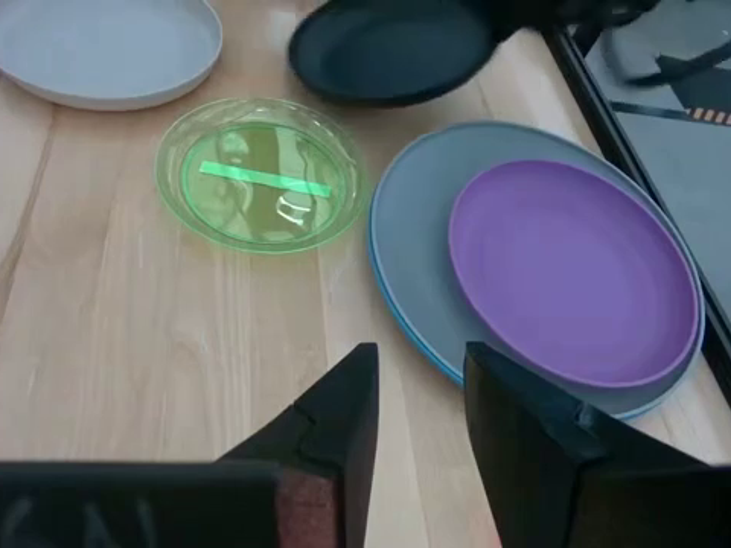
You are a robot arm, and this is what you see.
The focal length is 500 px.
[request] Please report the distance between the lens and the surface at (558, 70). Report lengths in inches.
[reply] 22.3 in.
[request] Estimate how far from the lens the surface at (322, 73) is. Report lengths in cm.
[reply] 43.3 cm.
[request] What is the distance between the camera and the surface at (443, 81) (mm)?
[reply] 401 mm.
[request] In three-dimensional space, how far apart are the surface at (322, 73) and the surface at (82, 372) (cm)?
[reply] 30.4 cm.
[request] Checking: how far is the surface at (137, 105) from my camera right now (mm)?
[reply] 382 mm.
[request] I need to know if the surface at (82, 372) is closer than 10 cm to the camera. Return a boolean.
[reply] False
